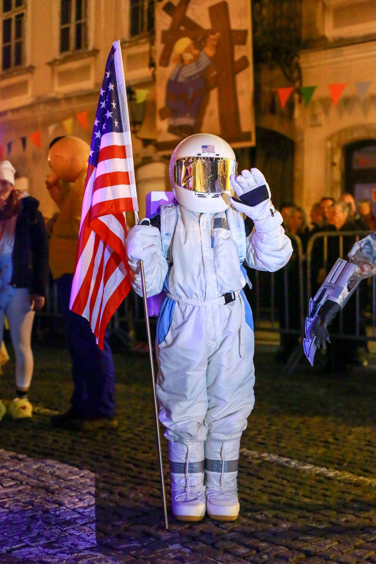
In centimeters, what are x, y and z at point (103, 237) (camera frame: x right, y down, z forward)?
(-40, -21, 371)

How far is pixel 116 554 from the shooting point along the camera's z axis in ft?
10.3

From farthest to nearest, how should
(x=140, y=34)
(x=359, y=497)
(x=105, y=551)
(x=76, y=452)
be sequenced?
1. (x=140, y=34)
2. (x=76, y=452)
3. (x=359, y=497)
4. (x=105, y=551)

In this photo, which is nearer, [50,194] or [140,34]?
[50,194]

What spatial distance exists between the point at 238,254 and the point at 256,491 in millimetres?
1258

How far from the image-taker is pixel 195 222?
3.57 meters

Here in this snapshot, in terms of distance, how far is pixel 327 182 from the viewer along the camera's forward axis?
37.6 feet

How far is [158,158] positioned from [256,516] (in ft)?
29.7

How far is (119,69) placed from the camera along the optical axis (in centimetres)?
365

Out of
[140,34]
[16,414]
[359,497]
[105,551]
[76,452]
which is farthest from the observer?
[140,34]

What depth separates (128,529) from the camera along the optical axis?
3.41 m

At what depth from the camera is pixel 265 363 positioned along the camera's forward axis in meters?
8.12

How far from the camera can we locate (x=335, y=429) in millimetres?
5320

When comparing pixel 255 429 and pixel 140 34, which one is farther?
pixel 140 34

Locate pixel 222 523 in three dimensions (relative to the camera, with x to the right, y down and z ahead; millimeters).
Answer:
(153, 1085, 3494)

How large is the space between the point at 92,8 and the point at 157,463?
295 inches

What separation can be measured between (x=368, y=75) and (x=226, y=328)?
768 cm

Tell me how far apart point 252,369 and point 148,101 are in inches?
347

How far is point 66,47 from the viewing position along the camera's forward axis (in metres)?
11.1

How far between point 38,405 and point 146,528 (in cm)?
281

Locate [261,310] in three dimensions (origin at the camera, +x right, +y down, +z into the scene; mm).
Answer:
(798, 306, 8391)

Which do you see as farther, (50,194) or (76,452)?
(50,194)

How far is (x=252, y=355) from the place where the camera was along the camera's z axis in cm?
364
